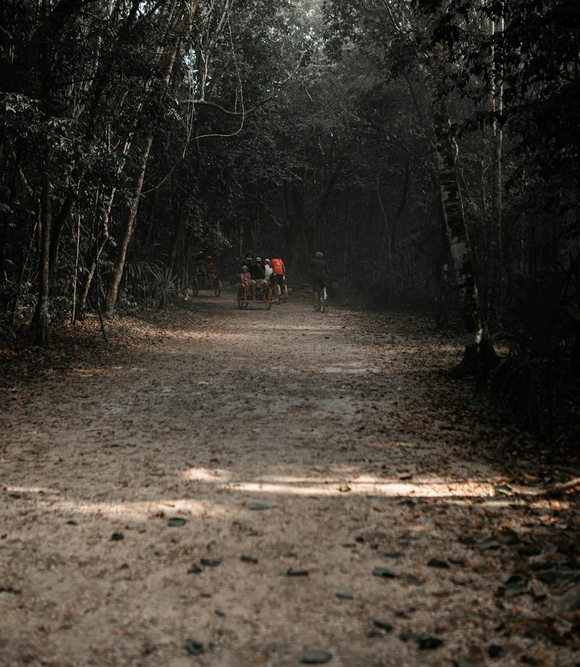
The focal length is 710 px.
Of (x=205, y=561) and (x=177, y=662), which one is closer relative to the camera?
(x=177, y=662)

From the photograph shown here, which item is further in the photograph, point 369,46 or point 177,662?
point 369,46

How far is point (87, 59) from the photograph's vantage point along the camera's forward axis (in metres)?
12.6

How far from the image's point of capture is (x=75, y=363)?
460 inches

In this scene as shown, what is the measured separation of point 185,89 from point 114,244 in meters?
6.12

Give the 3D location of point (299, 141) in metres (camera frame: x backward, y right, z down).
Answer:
(-30.86, 0.44, -8.42)

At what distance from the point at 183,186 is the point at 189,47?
621 centimetres

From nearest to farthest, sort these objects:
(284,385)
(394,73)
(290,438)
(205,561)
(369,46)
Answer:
(205,561), (290,438), (284,385), (394,73), (369,46)

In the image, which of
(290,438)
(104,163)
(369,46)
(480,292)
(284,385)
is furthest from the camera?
(369,46)

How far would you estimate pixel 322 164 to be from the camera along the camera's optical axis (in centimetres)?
3366

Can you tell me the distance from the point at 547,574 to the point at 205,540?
2.11 meters

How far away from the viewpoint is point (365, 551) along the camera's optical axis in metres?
4.47

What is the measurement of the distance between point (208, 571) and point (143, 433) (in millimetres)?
3377

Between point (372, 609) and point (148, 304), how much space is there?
1733 centimetres

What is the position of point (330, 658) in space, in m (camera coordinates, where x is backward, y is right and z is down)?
(-3.28, 0.19, 1.51)

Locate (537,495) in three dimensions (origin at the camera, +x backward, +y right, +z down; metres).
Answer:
(-5.63, 1.97, 1.29)

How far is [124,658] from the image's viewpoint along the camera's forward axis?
3263 mm

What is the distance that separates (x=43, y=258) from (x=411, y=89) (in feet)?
44.4

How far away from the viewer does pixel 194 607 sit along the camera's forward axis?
12.3ft

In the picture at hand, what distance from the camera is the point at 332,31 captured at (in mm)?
21567

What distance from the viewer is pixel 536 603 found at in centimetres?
377

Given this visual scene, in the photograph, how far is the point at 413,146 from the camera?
26825 mm

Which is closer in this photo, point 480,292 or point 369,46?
point 480,292
